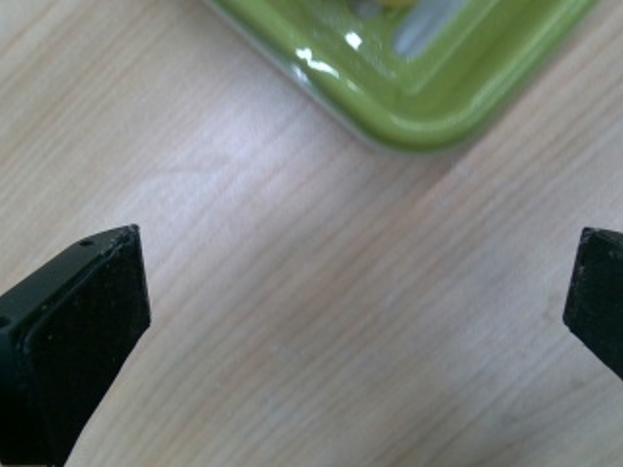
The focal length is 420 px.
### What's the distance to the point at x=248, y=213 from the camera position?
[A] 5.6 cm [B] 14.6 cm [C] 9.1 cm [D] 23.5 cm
[B]

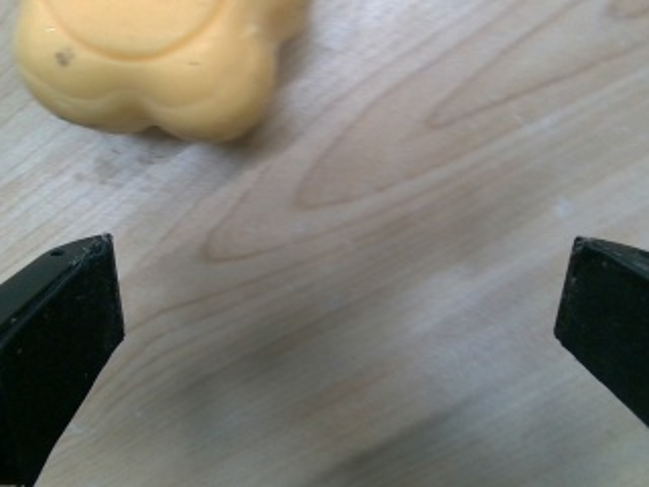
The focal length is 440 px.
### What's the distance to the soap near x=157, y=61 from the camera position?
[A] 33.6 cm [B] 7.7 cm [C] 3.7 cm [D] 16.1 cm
[B]

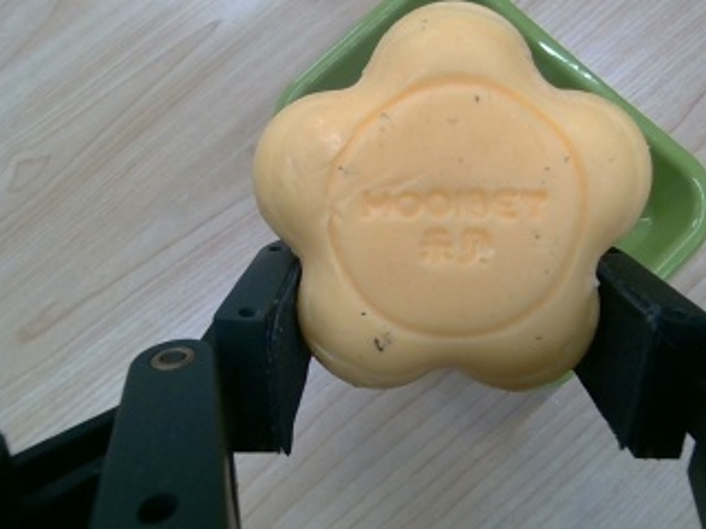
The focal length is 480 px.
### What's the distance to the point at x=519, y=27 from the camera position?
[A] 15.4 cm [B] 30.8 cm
[A]

